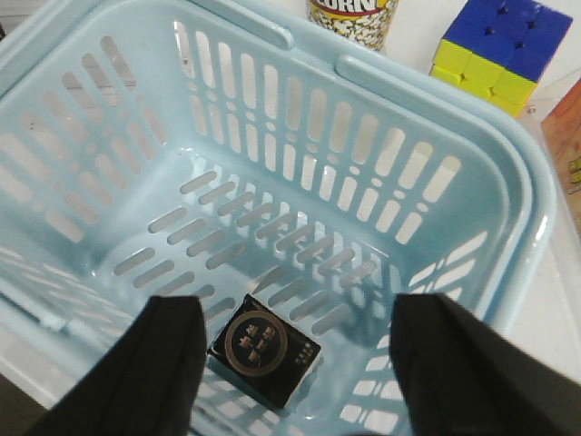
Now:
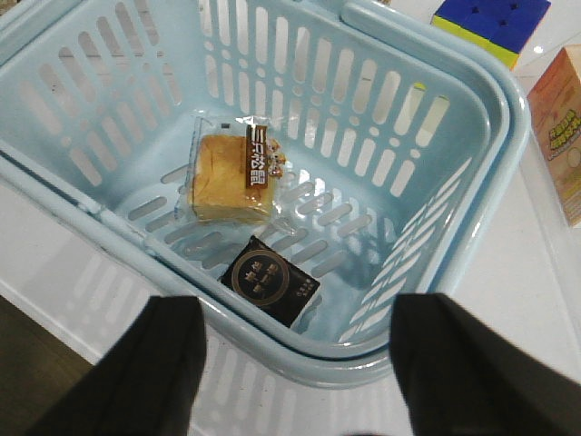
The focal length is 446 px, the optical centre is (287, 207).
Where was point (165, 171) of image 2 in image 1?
[153, 218]
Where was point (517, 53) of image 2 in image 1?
[535, 81]
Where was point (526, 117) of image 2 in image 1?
[551, 191]
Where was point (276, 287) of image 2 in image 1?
[273, 353]
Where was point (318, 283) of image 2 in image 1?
[318, 347]
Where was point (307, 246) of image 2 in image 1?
[306, 299]
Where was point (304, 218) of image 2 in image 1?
[303, 267]
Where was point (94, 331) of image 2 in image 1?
hidden
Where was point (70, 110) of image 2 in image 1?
[40, 173]
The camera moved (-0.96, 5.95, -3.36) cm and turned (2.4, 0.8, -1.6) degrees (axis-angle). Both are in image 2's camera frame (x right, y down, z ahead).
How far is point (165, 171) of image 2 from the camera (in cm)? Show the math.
Match in image 1: (153, 218)
Lens distortion: small
With the camera's turn undone = (153, 218) rotated by (-2.4, -0.8, 1.6) degrees = (145, 233)
Parallax in y = 233 - 171 = 62 px
Pixels from centre = 233 - 207 = 26 px
Depth = (focal length × move down - pixels from centre × move ahead) / parallax = (446 × 5.95 - 26 × (-3.36)) / 62 = (2653.7 - (-87.36)) / 62 = 2741.06 / 62 = 44.2 cm
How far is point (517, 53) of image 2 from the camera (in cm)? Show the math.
Match in image 1: (535, 81)
Lens distortion: small
With the camera's turn undone = (535, 81) rotated by (-2.4, -0.8, 1.6) degrees = (527, 109)
Parallax in y = 109 - 53 = 56 px
Pixels from centre = 109 - 207 = -98 px
Depth = (focal length × move down - pixels from centre × move ahead) / parallax = (446 × 5.95 - (-98) × (-3.36)) / 56 = (2653.7 - 329.28) / 56 = 2324.42 / 56 = 41.5 cm
